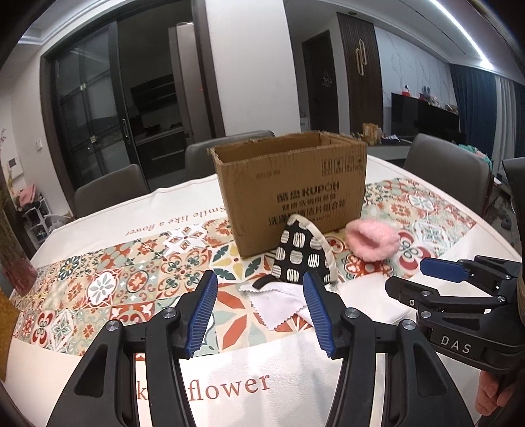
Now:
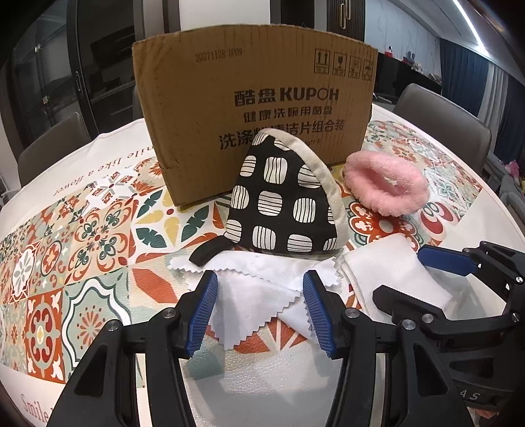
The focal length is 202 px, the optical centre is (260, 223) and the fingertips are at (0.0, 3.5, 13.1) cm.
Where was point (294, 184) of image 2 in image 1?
[308, 247]
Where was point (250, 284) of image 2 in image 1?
[284, 297]
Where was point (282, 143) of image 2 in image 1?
[302, 224]
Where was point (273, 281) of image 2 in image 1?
[296, 295]
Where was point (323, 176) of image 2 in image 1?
[323, 243]
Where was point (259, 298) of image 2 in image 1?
[288, 303]
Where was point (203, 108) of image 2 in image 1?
[260, 204]
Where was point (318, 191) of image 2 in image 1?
[320, 250]
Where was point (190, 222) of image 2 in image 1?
[249, 266]
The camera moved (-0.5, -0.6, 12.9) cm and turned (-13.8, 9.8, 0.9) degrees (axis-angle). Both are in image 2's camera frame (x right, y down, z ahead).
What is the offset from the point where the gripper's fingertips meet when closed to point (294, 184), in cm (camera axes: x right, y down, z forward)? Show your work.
Same point in image 1: (308, 247)
Lens distortion: too large to triangulate
Depth ≈ 13.0 cm
Right of the camera = (x - centre x) * depth / focal length = (294 - 260) * 13.0 / 202 = 2.2 cm
Down from the camera = (y - centre y) * depth / focal length = (184 - 223) * 13.0 / 202 = -2.5 cm
Offset = (right, down, depth) - fingertips = (2.2, -2.5, 13.0) - (0.0, 3.5, 13.1) = (2.2, -6.0, -0.1) cm
If I closed now, would that point be between the fingertips? no
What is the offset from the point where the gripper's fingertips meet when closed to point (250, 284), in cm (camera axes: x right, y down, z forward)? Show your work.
Same point in image 1: (284, 297)
Lens distortion: too large to triangulate
Depth ≈ 12.2 cm
Right of the camera = (x - centre x) * depth / focal length = (250 - 260) * 12.2 / 202 = -0.6 cm
Down from the camera = (y - centre y) * depth / focal length = (284 - 223) * 12.2 / 202 = 3.7 cm
Offset = (right, down, depth) - fingertips = (-0.6, 3.7, 12.2) - (0.0, 3.5, 13.1) = (-0.6, 0.2, -0.9) cm
If I closed now, would that point be between the fingertips? yes
